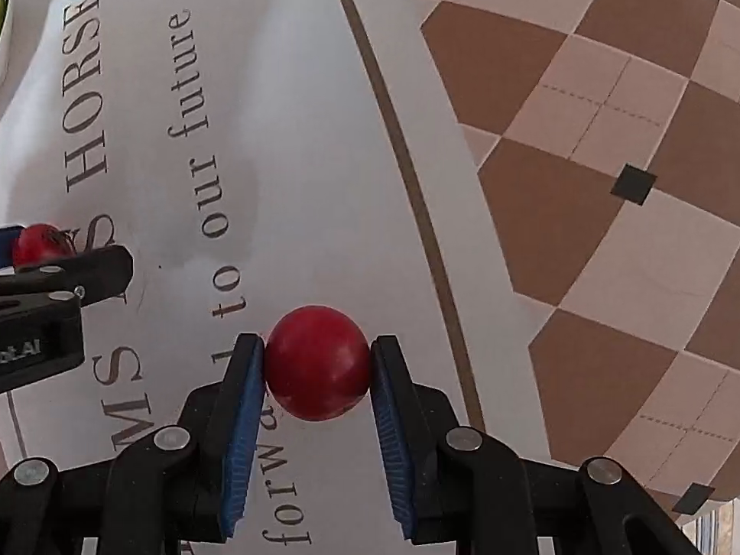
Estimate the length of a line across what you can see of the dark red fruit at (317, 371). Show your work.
Actual size: about 2.8 cm
Endpoints: (317, 305), (317, 420)
Size in the image = 420 - 305 = 115 px
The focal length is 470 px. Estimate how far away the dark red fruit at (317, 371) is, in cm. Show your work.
Distance = focal length * actual size / size in the image = 470 * 2.8 / 115 = 11.4 cm
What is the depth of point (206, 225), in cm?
18.0
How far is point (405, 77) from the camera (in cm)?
16.4
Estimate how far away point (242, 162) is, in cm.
17.9
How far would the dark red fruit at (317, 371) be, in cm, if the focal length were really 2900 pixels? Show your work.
Distance = focal length * actual size / size in the image = 2900 * 2.8 / 115 = 70.6 cm
